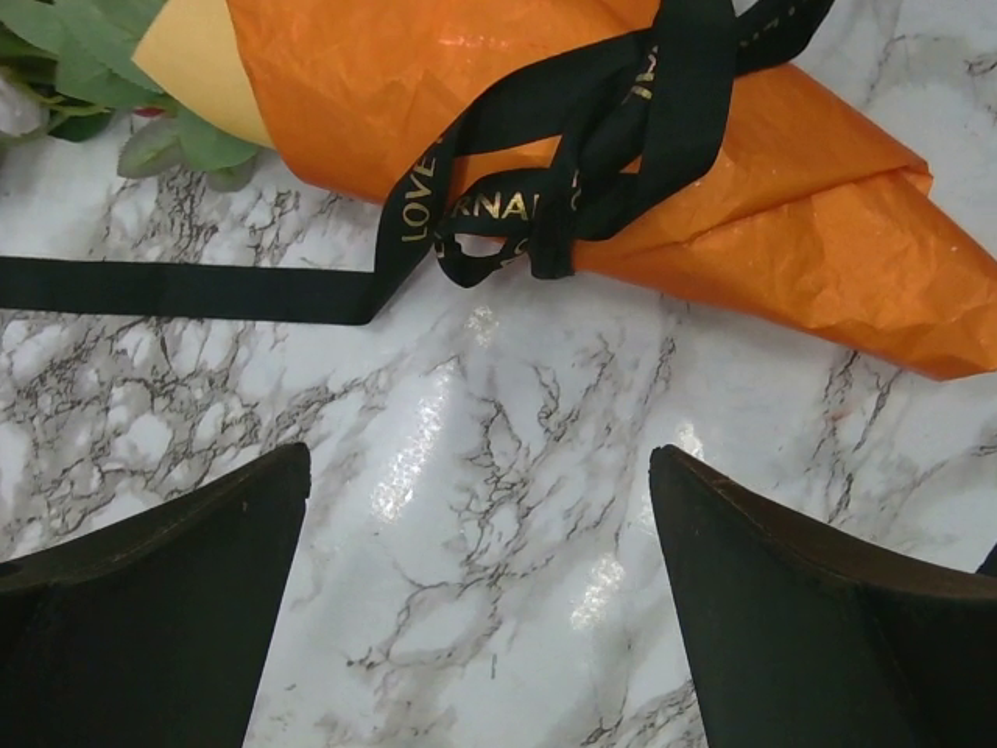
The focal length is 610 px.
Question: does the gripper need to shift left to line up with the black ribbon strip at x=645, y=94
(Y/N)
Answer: N.

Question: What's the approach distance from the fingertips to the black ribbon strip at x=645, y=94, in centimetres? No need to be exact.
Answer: Around 12 centimetres forward.

